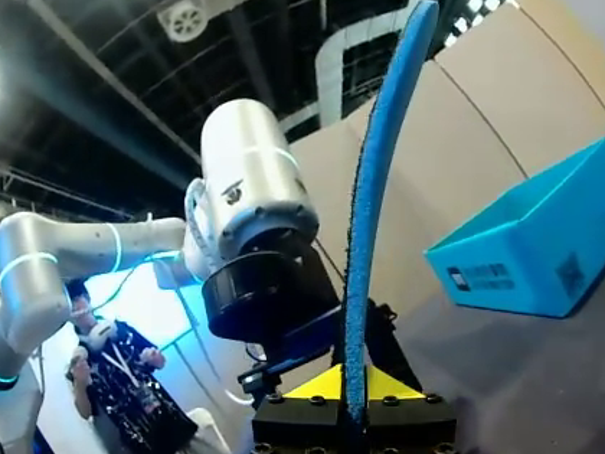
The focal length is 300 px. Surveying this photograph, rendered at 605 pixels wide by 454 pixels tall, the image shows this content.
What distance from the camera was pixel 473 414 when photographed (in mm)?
236

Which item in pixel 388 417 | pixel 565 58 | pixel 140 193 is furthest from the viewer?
pixel 140 193

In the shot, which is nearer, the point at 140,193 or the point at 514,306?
the point at 514,306

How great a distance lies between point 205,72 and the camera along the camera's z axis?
4.391 m

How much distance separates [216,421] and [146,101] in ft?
15.356

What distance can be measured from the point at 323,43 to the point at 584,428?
580.1 cm

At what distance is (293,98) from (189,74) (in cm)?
226.4

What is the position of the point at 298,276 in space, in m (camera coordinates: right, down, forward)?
(-0.003, 0.031, 0.189)

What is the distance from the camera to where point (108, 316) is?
128.0 centimetres

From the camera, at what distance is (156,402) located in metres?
1.156

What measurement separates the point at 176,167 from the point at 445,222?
5252 millimetres

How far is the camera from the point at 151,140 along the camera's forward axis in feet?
16.421

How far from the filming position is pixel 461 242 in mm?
433

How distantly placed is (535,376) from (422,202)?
1.744m

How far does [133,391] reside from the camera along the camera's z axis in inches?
44.52

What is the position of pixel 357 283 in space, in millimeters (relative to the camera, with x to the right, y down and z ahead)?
(16, 17, 89)

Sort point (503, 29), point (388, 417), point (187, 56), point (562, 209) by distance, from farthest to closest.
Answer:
point (187, 56)
point (503, 29)
point (562, 209)
point (388, 417)

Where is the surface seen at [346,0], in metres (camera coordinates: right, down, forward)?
(0.515, -3.762, 3.961)

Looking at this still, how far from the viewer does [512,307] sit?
1.212ft

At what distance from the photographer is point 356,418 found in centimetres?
8.1

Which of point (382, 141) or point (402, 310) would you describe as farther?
point (402, 310)

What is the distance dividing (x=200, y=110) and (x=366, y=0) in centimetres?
344.5

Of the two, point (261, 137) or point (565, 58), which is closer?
point (261, 137)
